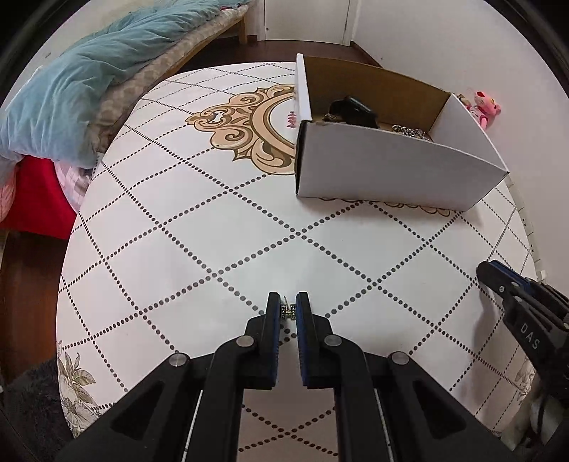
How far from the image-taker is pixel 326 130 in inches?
3.98

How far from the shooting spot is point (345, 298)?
0.134 m

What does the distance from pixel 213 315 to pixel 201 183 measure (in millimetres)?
105

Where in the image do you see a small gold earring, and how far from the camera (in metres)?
(288, 310), 0.130 metres

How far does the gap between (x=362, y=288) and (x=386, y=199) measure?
75 mm

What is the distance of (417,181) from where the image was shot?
134 mm

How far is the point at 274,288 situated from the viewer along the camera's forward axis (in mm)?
135

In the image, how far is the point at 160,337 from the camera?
117mm

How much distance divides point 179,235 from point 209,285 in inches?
1.79

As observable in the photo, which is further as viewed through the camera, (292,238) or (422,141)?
(292,238)

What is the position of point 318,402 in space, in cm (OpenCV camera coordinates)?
(2.0, 9.8, 10.6)

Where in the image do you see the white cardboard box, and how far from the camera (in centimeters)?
(387, 162), 12.0 centimeters

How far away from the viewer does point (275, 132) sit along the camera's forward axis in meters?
0.193

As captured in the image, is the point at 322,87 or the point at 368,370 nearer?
the point at 368,370

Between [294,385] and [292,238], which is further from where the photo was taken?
[292,238]

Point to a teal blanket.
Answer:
[82, 82]

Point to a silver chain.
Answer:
[408, 131]

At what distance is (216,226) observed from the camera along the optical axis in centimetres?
15.1

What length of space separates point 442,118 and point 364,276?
213 mm

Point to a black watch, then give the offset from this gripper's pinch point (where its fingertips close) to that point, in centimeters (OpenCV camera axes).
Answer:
[351, 111], offset (6.4, -16.2, 4.8)

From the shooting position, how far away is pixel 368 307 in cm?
13.1

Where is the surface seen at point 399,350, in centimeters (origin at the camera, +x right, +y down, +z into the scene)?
(7.6, 7.3, 11.9)
